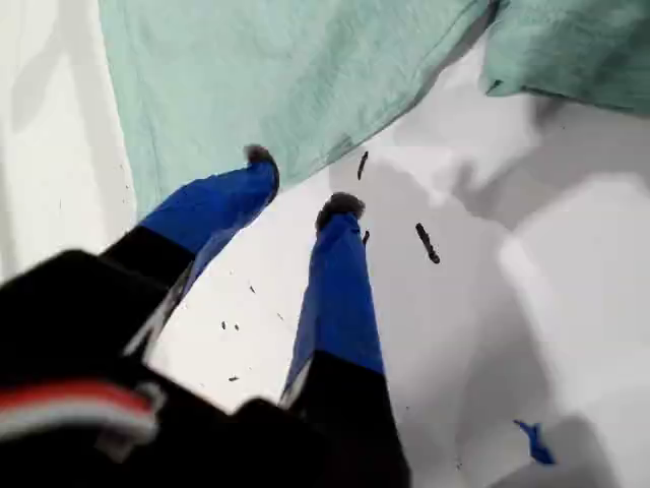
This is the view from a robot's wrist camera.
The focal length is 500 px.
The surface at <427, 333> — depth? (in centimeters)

16.4

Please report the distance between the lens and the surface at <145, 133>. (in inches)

10.1

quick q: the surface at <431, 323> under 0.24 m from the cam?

yep

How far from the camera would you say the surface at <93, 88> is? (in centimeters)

27.9

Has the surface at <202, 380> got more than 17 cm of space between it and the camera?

yep

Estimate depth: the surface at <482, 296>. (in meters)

0.151

